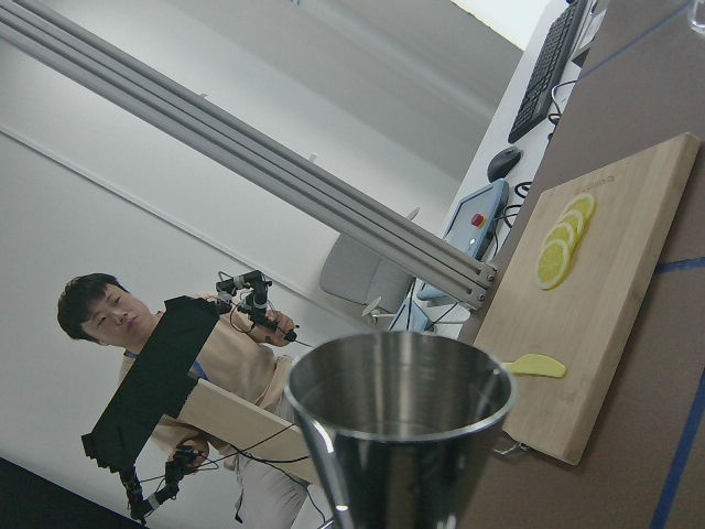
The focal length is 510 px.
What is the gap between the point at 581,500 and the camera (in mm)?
413

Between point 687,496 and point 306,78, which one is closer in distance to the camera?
point 687,496

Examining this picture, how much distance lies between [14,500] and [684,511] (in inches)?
96.55

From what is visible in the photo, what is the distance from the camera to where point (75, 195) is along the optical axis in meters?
2.338

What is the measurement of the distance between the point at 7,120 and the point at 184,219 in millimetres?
876

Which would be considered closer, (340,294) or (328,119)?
(340,294)

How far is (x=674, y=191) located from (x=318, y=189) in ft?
1.361

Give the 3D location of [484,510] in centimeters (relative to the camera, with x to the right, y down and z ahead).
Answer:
(12.6, 23.5, 49.3)

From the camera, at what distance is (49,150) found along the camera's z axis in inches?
91.51

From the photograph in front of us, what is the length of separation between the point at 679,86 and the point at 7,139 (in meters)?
2.587

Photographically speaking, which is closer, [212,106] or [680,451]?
[680,451]

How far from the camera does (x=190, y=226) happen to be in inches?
97.29

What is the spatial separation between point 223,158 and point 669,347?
555mm

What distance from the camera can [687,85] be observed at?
0.567 meters

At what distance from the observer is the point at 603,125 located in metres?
0.712

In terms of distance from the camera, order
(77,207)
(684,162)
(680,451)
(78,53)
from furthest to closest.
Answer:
1. (77,207)
2. (78,53)
3. (684,162)
4. (680,451)

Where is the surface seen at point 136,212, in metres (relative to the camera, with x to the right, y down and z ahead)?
(-1.019, -0.260, 2.407)

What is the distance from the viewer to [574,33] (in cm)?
116.7

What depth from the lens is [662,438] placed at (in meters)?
0.396

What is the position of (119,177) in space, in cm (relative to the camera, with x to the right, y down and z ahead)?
(-109.5, -42.0, 240.1)

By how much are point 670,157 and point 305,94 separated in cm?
240.8

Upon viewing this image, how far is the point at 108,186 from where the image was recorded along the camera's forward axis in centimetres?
237.9

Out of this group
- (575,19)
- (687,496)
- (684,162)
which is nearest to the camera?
(687,496)
